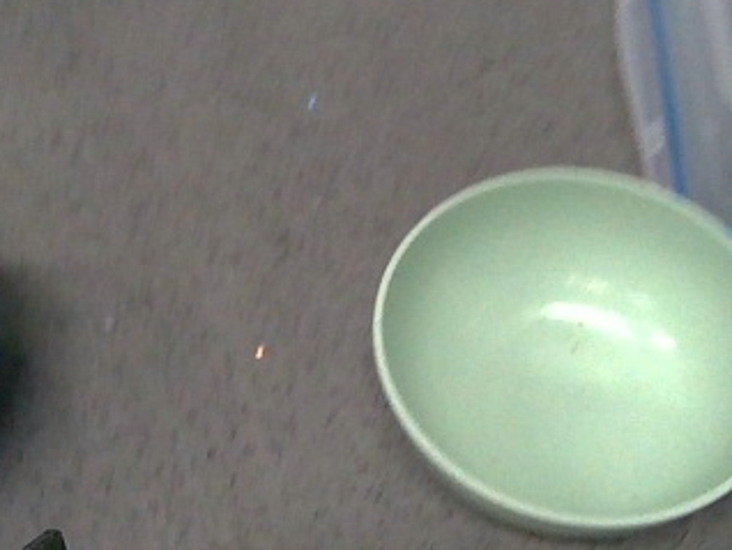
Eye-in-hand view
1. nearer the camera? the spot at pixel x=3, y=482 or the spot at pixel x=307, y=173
The spot at pixel x=3, y=482.
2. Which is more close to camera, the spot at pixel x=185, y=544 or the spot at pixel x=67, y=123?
The spot at pixel x=185, y=544.
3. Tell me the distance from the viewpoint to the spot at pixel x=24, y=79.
45.4 centimeters.
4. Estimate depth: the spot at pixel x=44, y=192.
40.9 centimeters.
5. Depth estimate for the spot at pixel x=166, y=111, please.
43.7 centimeters.
